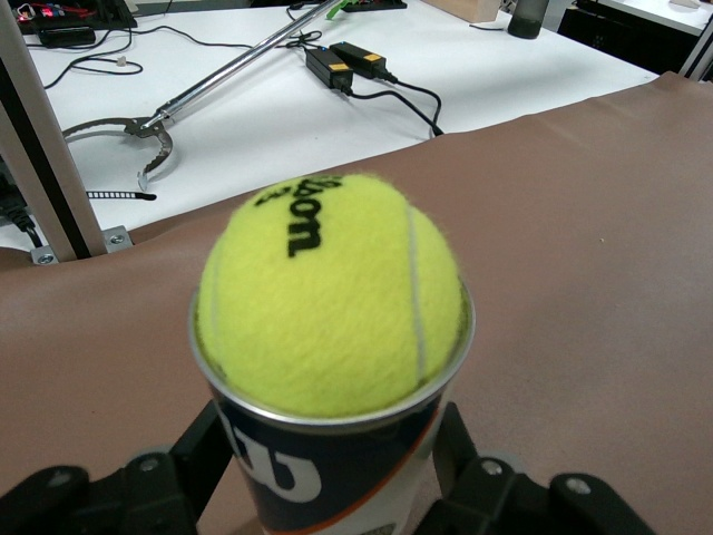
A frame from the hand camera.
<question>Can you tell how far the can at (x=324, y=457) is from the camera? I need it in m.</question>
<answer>Close to 0.097 metres.</answer>
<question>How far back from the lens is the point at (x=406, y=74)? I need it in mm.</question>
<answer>It's 799 millimetres away.</answer>
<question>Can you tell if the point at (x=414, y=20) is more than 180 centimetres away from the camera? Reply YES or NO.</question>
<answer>NO.</answer>
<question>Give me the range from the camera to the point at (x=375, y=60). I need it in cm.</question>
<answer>The depth is 75.9 centimetres.</answer>
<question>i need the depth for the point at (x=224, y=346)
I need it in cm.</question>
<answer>That's 8.9 centimetres.</answer>
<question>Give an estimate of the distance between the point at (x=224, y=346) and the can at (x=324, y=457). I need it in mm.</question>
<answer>Around 34 millimetres, point to point.</answer>
